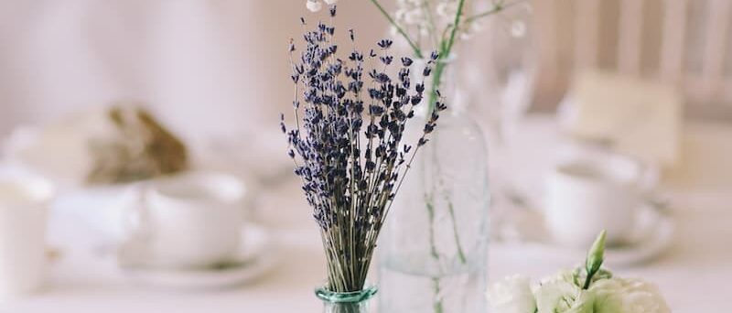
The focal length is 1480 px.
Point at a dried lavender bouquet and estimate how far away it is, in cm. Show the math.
Pixel: (352, 144)
Opposite edges: (333, 6), (349, 289)
Apparent span = sqrt((349 - 333)^2 + (289 - 6)^2) = 283 px
Actual span: about 19.7 cm
Distance from the camera = focal length * actual span / apparent span = 1480 * 19.7 / 283 = 103.0 cm
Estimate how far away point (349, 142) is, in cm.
102.8
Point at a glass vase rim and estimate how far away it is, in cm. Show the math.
Pixel: (346, 296)
Opposite edges: (316, 296), (378, 290)
Apparent span = sqrt((378 - 316)^2 + (296 - 290)^2) = 62 px
Actual span: about 4.4 cm
Distance from the camera = focal length * actual span / apparent span = 1480 * 4.4 / 62 = 105.0 cm
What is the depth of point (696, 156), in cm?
176.3
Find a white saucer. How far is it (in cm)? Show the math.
Pixel: (615, 256)
Opposite edges: (522, 243), (672, 238)
Apparent span = sqrt((672 - 522)^2 + (243 - 238)^2) = 150 px
Actual span: about 14.8 cm
Distance from the camera = focal length * actual span / apparent span = 1480 * 14.8 / 150 = 146.0 cm
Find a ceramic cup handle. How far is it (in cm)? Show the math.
Pixel: (138, 217)
Opposite edges: (136, 241), (141, 183)
Apparent span = sqrt((141 - 136)^2 + (241 - 183)^2) = 58 px
Actual span: about 5.5 cm
Distance from the camera = focal length * actual span / apparent span = 1480 * 5.5 / 58 = 140.3 cm
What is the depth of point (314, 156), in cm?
102.1
